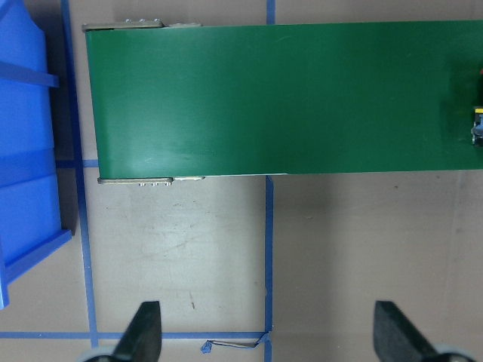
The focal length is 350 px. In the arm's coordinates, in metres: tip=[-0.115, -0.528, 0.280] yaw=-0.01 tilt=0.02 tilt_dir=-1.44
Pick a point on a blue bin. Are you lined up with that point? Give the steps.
Blue bin: pixel (32, 234)
Going straight down, the gripper lands at: (254, 198)
Offset right in the picture ~ -0.246 m
Offset up in the picture ~ -0.023 m
Picture right, in the arm's axes = (cos(yaw), sin(yaw)) = (cos(-0.01), sin(-0.01)) = (1.000, -0.010)
Picture up, in the arm's axes = (-sin(yaw), cos(yaw)) = (0.010, 1.000)
Move = offset right * picture right + offset up * picture up = -0.246 * (1.000, -0.010) + (-0.023) * (0.010, 1.000) = (-0.246, -0.021) m
Goal = tip + move = (-0.115, -0.528) + (-0.246, -0.021) = (-0.361, -0.549) m
Length of the move = sqrt((-0.246)**2 + (-0.021)**2) = 0.247 m
Lined up (within 0.02 m)? 0.247 >= 0.02, so no
